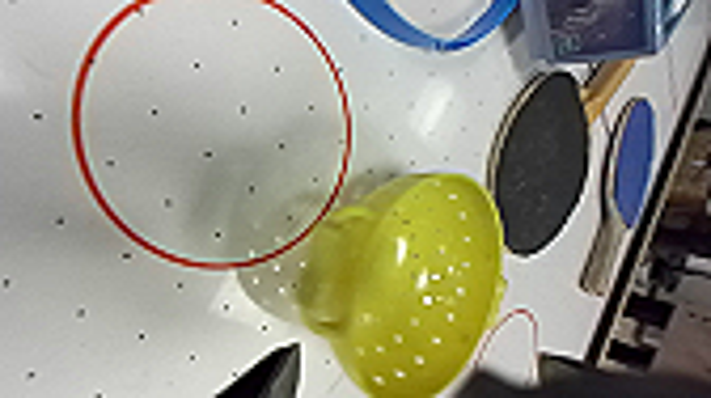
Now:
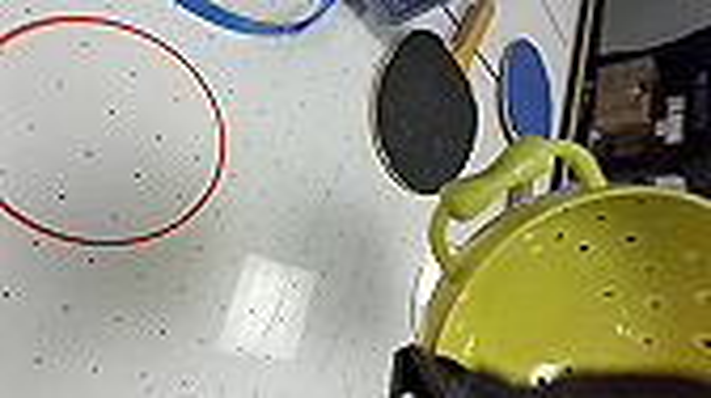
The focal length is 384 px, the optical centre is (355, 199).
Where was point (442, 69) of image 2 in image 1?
[569, 120]
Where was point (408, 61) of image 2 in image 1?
[542, 105]
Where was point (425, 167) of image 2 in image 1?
[526, 224]
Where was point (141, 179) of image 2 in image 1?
[255, 195]
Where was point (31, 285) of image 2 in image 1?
[112, 304]
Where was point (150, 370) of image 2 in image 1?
out of view
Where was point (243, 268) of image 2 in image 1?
hidden
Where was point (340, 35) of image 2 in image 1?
[486, 63]
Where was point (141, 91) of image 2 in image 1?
[280, 89]
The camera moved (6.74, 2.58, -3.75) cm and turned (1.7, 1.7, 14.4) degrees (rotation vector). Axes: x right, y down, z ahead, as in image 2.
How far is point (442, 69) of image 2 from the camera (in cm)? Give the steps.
In image 1: (569, 120)
Lens distortion: small
Without the rotation = (569, 120) rotated by (-1.7, -1.7, -14.4) degrees = (529, 85)
Disparity in x = 529 - 442 = 87 px
Pixels from centre = 529 - 355 = 174 px
Depth = (focal length · move right - pixels from centre · move ahead) / disparity = (384 · 6.74 - 174 · (-3.75)) / 87 = (2588.16 - (-652.5)) / 87 = 3240.66 / 87 = 37.2 cm
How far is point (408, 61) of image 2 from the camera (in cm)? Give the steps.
In image 1: (542, 105)
Lens distortion: small
Without the rotation = (542, 105) rotated by (-1.7, -1.7, -14.4) degrees = (500, 77)
Disparity in x = 500 - 408 = 92 px
Pixels from centre = 500 - 355 = 145 px
Depth = (focal length · move right - pixels from centre · move ahead) / disparity = (384 · 6.74 - 145 · (-3.75)) / 92 = (2588.16 - (-543.75)) / 92 = 3131.91 / 92 = 34.0 cm
